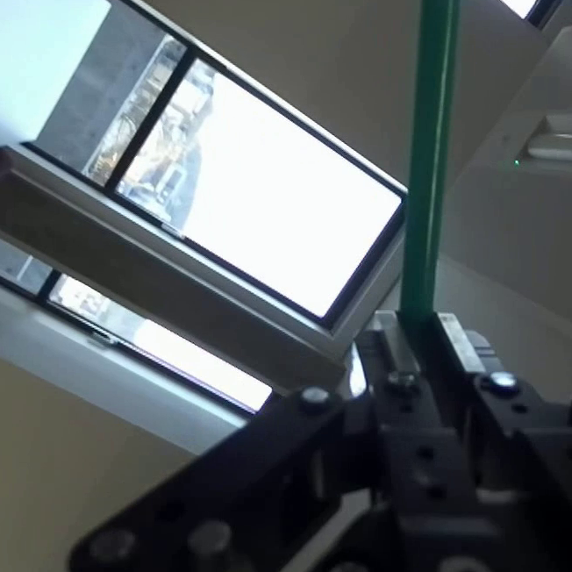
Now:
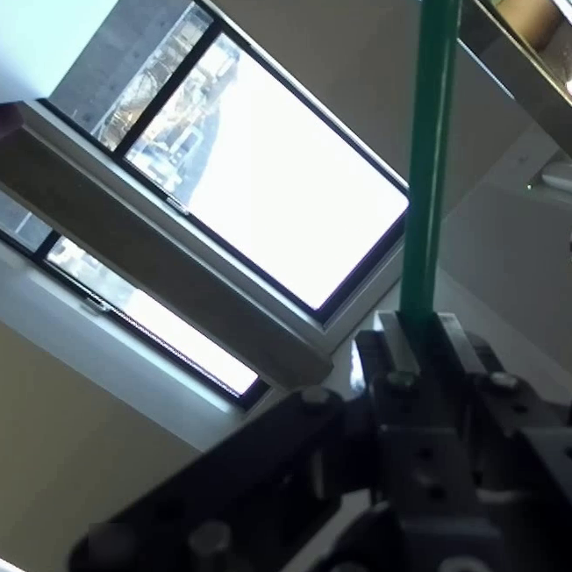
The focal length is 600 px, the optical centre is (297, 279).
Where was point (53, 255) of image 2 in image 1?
[55, 296]
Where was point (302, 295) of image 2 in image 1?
[305, 304]
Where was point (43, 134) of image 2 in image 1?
[33, 176]
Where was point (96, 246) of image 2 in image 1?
[97, 280]
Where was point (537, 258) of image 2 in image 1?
[534, 229]
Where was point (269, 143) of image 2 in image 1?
[256, 159]
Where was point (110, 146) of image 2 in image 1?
[100, 182]
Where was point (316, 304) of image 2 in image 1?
[321, 312]
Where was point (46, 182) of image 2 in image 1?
[41, 221]
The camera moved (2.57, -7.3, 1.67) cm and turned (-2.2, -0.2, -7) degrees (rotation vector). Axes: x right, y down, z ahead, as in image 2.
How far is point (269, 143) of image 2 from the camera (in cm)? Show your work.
Match in image 1: (256, 159)
Lens distortion: small
Without the rotation = (256, 159) rotated by (2.2, 0.2, 7) degrees = (274, 131)
Shift in y = 131 − 143 = -12 px
Pixels from centre = 131 − 279 = -148 px
Depth = (focal length × move down − pixels from centre × move ahead) / shift = (600 × (-7.3) − (-148) × 1.67) / (-12) = (-4380 − (-247.16)) / (-12) = -4132.84 / (-12) = 344.4 cm
